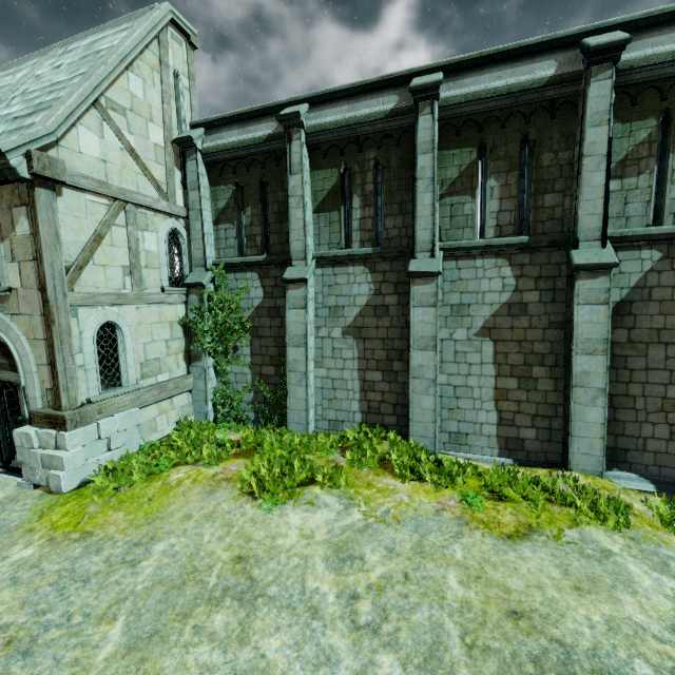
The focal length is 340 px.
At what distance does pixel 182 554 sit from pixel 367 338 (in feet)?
21.7

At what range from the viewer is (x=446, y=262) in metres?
9.17

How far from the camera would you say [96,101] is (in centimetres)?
855

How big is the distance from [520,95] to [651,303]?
575 centimetres

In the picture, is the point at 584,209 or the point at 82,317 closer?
the point at 584,209

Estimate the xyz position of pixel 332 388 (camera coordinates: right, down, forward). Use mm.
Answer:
(-146, 1571, 10367)

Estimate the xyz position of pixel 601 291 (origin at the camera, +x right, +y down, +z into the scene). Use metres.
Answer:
(5.94, -1.03, 7.59)

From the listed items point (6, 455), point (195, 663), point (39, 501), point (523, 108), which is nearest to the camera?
point (195, 663)

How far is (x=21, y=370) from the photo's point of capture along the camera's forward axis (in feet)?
26.9

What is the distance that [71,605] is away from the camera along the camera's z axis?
5.02 metres

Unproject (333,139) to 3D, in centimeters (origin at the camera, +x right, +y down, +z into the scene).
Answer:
(-11, -572, 976)

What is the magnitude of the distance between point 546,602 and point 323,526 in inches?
137

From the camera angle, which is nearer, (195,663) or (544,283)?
(195,663)

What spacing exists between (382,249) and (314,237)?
2205mm

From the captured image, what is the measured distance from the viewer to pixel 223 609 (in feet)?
16.1

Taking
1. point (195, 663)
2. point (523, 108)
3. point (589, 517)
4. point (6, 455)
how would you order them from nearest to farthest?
1. point (195, 663)
2. point (589, 517)
3. point (523, 108)
4. point (6, 455)

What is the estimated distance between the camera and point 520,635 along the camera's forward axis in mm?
4074

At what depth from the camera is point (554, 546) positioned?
5441mm

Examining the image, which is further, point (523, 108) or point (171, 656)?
point (523, 108)

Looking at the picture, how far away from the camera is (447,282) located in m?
9.19

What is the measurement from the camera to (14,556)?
19.8ft

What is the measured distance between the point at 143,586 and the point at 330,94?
1193cm

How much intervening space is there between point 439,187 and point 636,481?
28.1ft
